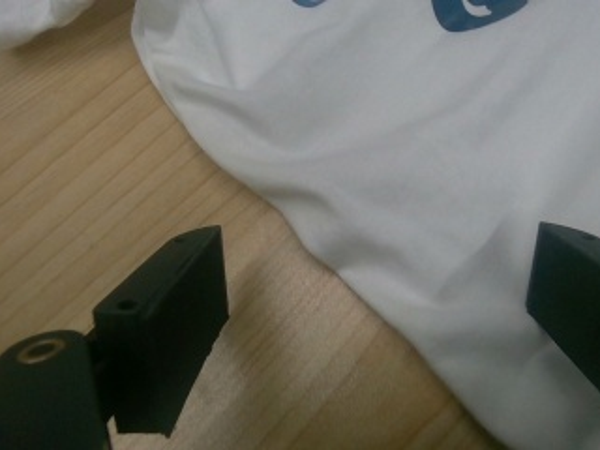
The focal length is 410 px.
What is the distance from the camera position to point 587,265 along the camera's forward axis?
7.0cm

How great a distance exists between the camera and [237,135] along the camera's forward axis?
12.8 centimetres

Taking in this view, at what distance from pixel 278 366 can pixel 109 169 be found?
8.2 centimetres

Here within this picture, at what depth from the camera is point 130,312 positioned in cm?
6.4

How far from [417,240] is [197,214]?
6.4 centimetres

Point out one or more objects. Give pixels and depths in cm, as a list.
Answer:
- shirt (464, 122): 11.8 cm

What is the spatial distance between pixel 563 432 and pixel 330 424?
0.054 meters

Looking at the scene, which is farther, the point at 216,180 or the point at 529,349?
the point at 216,180

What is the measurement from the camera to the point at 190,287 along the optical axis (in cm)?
7.9

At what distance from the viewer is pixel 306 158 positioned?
121 millimetres

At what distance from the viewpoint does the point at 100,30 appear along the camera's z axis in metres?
0.157

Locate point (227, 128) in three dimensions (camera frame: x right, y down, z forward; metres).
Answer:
(-0.022, -0.030, 0.129)

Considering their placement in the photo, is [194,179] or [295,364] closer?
[295,364]

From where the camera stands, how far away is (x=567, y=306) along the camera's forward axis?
7.5 cm

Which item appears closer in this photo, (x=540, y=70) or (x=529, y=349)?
(x=529, y=349)

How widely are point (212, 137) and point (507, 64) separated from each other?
95 mm

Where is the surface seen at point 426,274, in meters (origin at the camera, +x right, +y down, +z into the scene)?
(0.034, 0.013, 0.105)

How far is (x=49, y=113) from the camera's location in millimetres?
146
